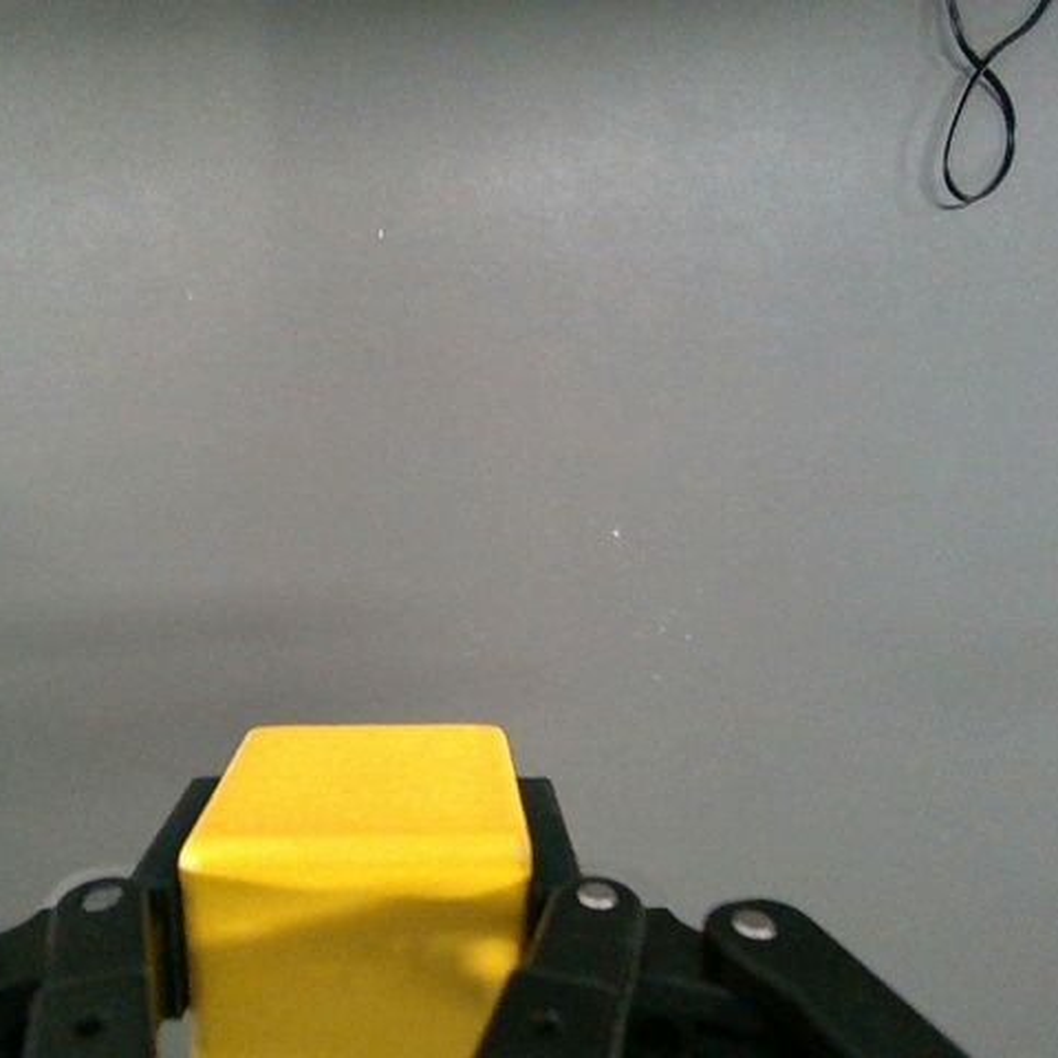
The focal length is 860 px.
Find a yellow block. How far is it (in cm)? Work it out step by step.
Position in the image: (355, 858)
Endpoints: (184, 891), (525, 891)
Span in the image = 525 − 184 = 341 px
Real span ≈ 4.8 cm
Depth = focal length × real span / span in the image = 860 × 4.8 / 341 = 12.1 cm
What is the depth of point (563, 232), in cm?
50.2
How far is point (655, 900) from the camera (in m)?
0.598
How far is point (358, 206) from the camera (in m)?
0.502
